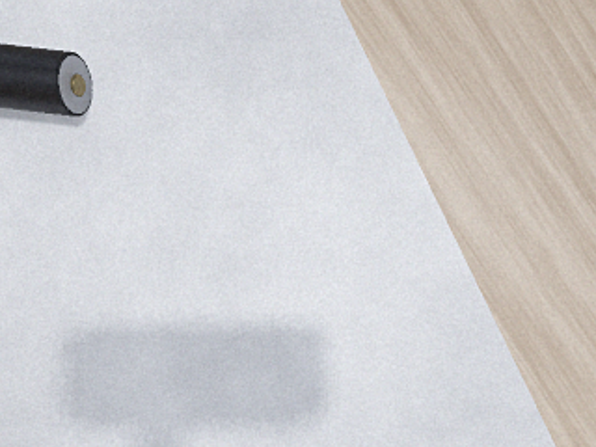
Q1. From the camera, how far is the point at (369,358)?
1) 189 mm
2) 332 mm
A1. 1)

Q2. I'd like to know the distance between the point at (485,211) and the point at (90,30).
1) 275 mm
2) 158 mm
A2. 2)

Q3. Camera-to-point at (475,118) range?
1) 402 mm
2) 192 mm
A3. 2)

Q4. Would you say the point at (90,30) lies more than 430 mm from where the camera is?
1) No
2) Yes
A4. 1)

